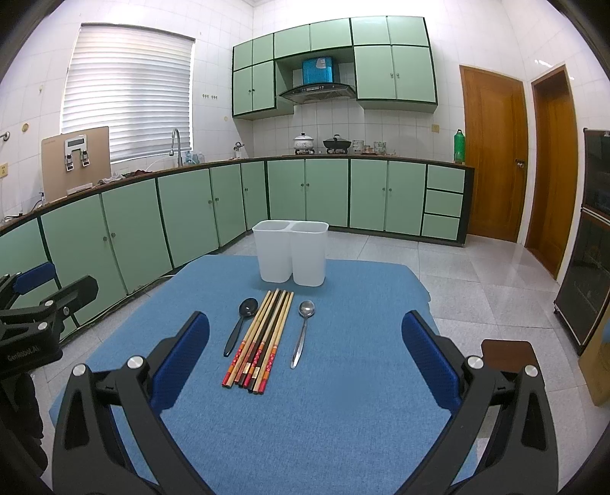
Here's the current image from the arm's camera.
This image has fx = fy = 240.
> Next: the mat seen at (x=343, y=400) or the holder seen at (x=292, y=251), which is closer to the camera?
The mat sits closer.
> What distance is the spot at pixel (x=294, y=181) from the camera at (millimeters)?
The depth is 2360 mm.
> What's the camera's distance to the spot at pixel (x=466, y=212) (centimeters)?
Approximately 174.0 cm.
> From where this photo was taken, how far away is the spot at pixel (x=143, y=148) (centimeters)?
I'd say 154.9 cm.
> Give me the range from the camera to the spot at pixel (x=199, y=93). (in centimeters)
About 191.1 cm.
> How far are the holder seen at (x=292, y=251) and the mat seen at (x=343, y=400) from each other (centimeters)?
approx 29.8 cm
